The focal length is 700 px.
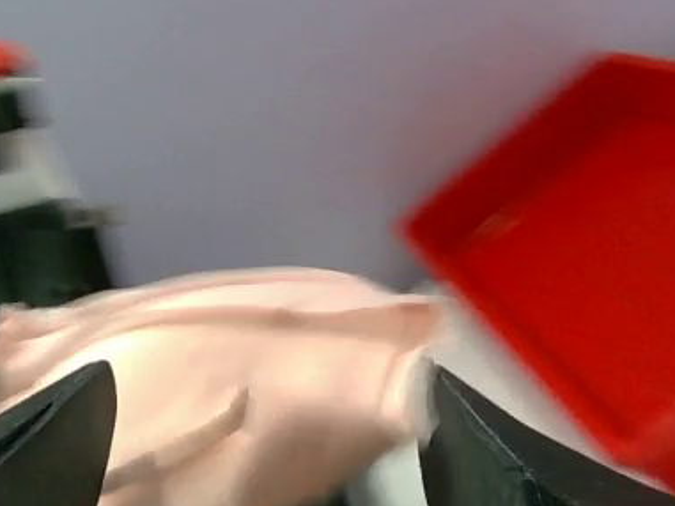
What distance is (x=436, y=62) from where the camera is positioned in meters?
0.754

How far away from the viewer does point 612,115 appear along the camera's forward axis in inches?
31.12

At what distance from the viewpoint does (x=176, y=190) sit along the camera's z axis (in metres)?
0.755

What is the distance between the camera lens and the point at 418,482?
23.48 inches

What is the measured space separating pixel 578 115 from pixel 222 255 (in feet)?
1.381

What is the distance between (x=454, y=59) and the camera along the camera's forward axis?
755 mm

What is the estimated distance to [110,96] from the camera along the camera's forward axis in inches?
27.66

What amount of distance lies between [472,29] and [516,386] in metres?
0.375

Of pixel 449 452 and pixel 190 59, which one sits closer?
pixel 449 452

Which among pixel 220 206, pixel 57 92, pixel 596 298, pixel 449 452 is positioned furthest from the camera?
pixel 220 206

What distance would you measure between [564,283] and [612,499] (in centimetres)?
60.5

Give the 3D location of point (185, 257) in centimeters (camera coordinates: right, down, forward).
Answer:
(-17.4, 0.5, 78.8)

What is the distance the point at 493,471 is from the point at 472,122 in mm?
728

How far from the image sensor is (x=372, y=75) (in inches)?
29.36

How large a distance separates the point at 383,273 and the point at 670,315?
1.165 feet

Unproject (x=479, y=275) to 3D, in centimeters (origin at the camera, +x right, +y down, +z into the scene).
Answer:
(14.9, 2.4, 74.9)

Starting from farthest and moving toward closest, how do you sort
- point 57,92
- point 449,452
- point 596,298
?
point 57,92
point 596,298
point 449,452

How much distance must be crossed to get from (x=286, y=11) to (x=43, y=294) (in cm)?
51.2

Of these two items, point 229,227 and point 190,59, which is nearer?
point 190,59

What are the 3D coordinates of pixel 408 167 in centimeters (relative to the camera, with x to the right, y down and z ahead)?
(7.8, -9.5, 79.5)

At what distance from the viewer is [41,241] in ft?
0.899

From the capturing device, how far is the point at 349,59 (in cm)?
73.4

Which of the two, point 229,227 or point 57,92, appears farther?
point 229,227
